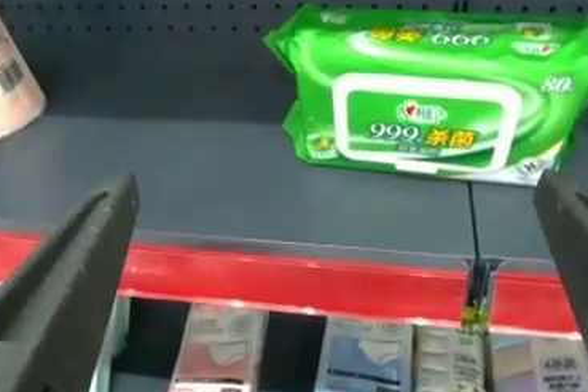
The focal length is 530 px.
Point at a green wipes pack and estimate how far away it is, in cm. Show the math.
Position in the image: (445, 94)
Edges: (298, 90), (586, 102)
Span in pixels = √((586 - 298)² + (102 - 90)²) = 288 px
Real span ≈ 17.7 cm
Depth = focal length × real span / span in pixels = 530 × 17.7 / 288 = 32.6 cm
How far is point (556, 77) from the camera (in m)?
0.301
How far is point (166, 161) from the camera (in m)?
0.425
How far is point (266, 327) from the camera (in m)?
0.758
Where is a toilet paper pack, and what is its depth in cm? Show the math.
Position in the image: (364, 375)
Edges: (318, 373), (410, 382)
Span in pixels = √((410 - 318)² + (382 - 373)²) = 92 px
Real span ≈ 11.5 cm
Depth = focal length × real span / span in pixels = 530 × 11.5 / 92 = 66.2 cm
